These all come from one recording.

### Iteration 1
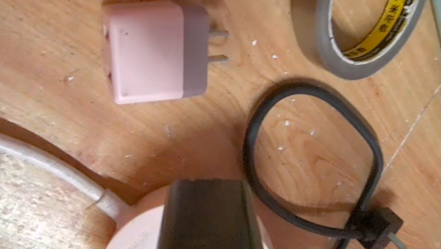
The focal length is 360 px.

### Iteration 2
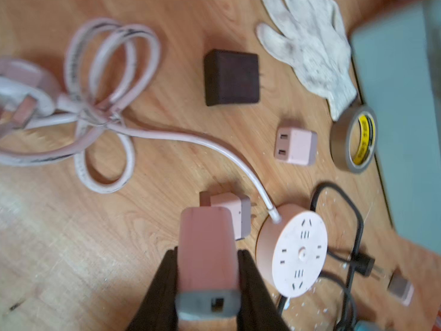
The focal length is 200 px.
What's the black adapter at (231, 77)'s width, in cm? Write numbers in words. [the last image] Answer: Six centimetres
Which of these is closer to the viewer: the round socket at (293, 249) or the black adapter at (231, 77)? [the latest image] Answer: The black adapter
